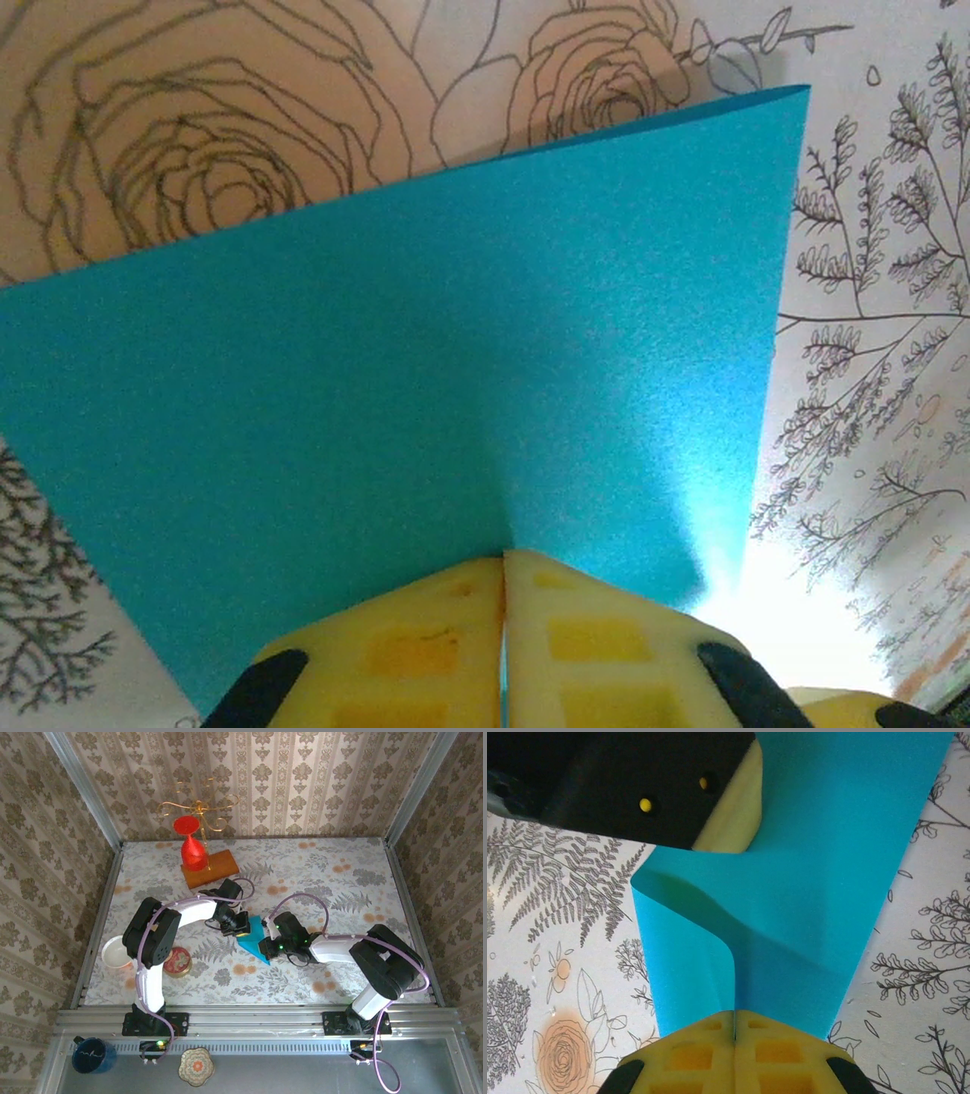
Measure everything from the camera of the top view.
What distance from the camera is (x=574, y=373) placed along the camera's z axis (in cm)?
8.1

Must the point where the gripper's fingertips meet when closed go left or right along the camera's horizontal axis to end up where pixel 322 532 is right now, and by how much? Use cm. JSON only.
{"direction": "left", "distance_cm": 2.2}

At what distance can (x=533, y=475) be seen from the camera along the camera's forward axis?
0.086m

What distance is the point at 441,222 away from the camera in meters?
0.063

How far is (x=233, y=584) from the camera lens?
0.227 feet

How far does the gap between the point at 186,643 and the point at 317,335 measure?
4.1 cm

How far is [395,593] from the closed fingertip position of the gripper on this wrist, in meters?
0.023

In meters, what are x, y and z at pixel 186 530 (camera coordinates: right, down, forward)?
(-0.033, 0.018, 0.063)

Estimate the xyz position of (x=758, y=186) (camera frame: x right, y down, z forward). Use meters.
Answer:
(0.038, -0.025, 0.083)

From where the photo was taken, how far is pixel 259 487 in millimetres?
65

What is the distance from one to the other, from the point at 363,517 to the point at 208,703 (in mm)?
31

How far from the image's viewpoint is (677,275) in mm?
83

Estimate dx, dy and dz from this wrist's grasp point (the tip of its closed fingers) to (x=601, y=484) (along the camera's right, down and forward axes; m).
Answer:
(0.016, -0.015, 0.001)

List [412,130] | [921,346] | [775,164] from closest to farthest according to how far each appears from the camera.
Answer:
[412,130]
[775,164]
[921,346]

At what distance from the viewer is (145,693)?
0.070 metres

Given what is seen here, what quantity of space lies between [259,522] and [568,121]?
5.8 centimetres

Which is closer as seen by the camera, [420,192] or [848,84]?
[420,192]

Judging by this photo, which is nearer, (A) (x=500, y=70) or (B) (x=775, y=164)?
(A) (x=500, y=70)

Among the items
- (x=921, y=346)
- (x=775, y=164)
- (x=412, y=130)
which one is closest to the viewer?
(x=412, y=130)

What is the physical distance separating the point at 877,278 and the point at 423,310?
0.097 metres

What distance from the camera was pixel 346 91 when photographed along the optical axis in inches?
2.14

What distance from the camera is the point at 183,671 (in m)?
0.071

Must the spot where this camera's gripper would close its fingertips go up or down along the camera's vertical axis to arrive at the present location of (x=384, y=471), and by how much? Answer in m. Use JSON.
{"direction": "up", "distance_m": 0.021}

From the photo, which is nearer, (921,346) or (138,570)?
(138,570)

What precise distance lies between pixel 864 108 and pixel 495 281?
0.070 m

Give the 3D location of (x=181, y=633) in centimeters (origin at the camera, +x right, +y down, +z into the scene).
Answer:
(-3.6, 3.1, 6.8)

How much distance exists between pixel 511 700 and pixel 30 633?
1.95 inches
